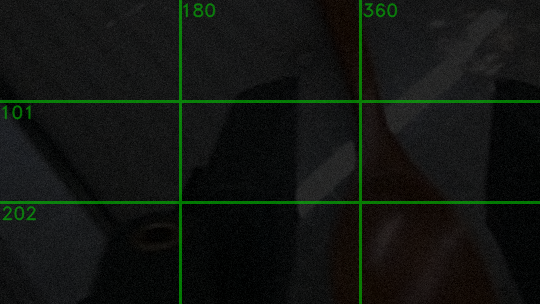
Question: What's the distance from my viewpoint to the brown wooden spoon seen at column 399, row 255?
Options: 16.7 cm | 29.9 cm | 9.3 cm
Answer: 16.7 cm

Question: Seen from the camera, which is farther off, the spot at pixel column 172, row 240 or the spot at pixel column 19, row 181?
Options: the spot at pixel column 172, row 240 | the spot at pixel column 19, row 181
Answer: the spot at pixel column 19, row 181

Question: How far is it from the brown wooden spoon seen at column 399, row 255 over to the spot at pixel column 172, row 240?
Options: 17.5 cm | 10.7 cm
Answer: 10.7 cm

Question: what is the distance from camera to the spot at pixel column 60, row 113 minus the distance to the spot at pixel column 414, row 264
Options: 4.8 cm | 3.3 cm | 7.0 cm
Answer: 4.8 cm

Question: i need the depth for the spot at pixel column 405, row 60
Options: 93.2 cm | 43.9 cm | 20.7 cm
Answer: 20.7 cm

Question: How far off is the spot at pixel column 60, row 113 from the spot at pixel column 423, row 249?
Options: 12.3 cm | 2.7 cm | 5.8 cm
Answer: 12.3 cm

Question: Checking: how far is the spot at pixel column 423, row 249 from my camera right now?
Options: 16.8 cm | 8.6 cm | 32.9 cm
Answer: 16.8 cm

